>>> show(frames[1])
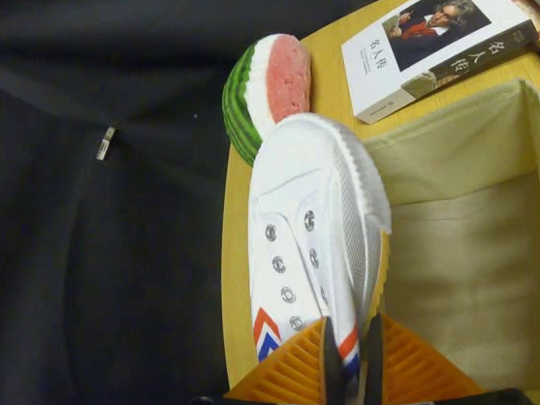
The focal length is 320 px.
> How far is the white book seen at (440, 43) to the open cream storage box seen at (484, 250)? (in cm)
28.3 centimetres
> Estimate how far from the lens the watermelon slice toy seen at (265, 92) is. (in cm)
44.5 centimetres
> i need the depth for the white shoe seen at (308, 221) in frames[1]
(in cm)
14.0 centimetres
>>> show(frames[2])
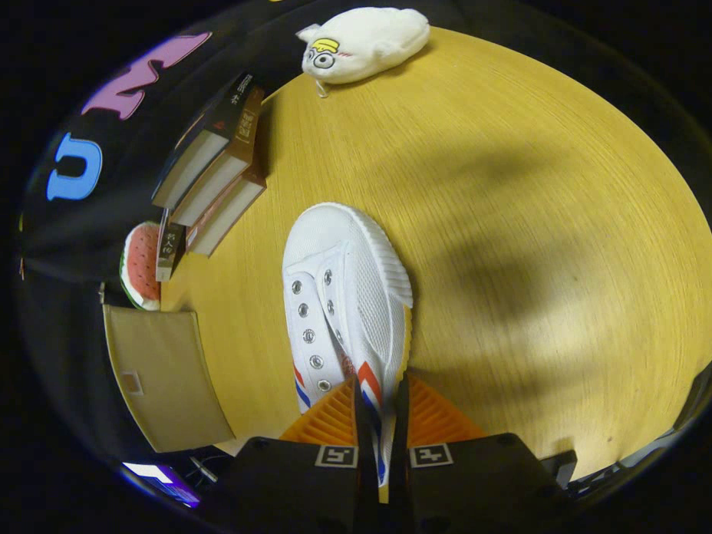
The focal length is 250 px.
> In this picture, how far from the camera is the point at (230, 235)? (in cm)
33.1 centimetres
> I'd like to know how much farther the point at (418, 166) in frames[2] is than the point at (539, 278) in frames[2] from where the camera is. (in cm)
6.0 centimetres
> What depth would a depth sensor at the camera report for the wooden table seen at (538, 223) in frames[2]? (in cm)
12.3 centimetres
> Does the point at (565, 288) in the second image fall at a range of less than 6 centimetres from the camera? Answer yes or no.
no
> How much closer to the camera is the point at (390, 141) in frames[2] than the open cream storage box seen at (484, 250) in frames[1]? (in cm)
6.2 centimetres
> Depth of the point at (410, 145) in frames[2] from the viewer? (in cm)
18.6 centimetres
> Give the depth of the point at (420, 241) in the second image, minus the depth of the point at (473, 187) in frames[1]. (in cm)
-10.0 centimetres
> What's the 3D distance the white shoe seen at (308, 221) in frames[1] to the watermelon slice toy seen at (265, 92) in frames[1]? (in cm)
36.3 centimetres
